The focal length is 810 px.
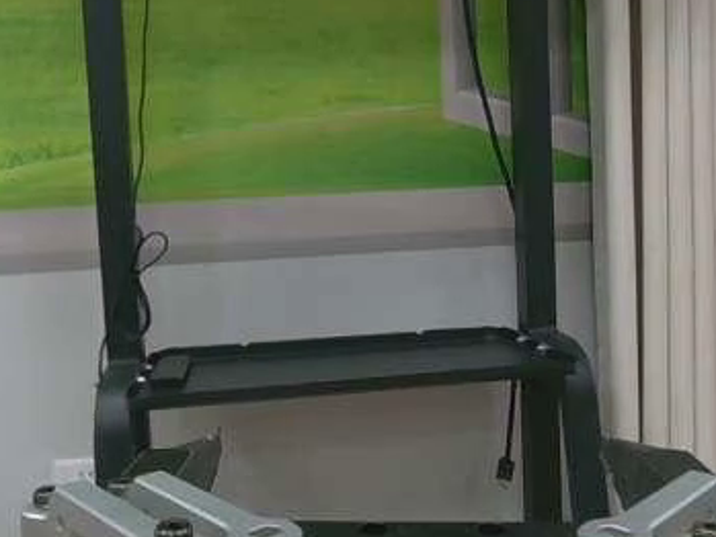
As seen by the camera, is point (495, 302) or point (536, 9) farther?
point (495, 302)

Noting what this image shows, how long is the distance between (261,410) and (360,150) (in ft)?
1.24

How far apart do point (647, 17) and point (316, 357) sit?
0.58m

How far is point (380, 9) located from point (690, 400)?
0.65 meters

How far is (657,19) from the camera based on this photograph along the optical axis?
0.98 metres

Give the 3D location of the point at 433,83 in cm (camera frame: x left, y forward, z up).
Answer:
(-10.4, 108.8, 25.2)

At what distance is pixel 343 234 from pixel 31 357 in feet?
1.45

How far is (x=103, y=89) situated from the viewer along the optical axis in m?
0.91

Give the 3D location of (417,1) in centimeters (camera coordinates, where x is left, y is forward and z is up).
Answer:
(-8.1, 107.6, 36.0)

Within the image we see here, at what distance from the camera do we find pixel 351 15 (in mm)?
1069

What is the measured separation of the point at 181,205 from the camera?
3.509 feet

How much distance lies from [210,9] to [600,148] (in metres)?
0.54

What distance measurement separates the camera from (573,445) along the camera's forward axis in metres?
0.89

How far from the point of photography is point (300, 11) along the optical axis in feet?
3.48

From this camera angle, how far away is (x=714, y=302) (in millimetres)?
1006

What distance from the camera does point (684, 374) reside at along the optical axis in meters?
1.01

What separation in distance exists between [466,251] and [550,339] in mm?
204

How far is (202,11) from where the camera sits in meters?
1.05

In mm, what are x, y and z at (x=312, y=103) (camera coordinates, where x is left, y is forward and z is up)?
(59, 1074, 221)
